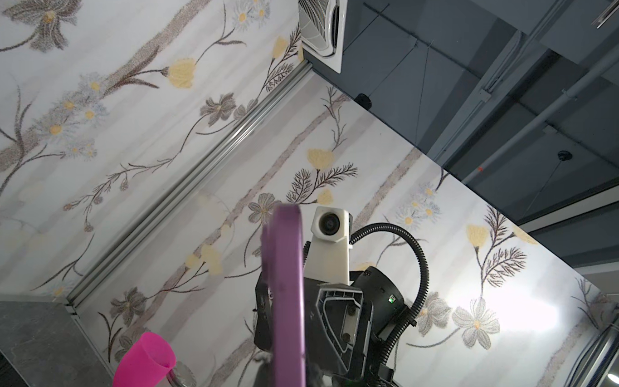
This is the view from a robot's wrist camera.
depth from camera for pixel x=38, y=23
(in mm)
414
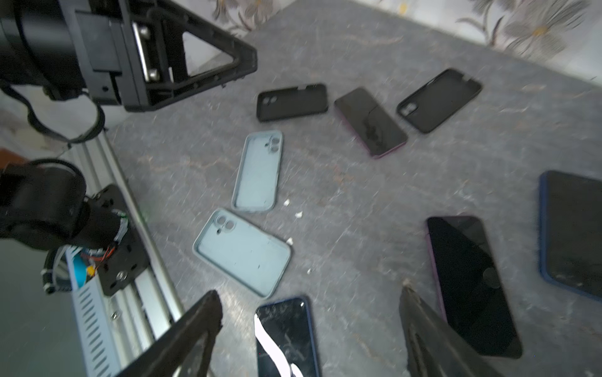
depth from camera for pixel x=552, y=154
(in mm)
315
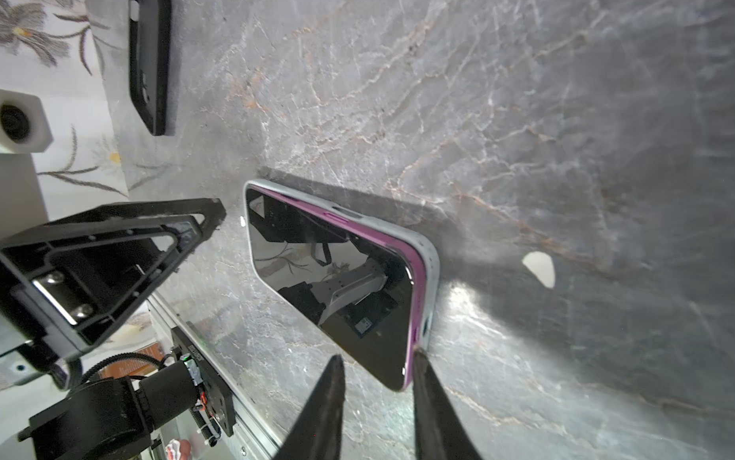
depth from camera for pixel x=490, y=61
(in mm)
87
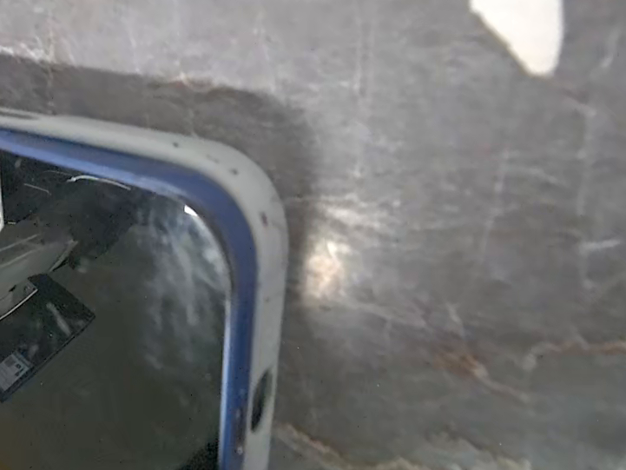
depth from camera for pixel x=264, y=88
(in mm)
84
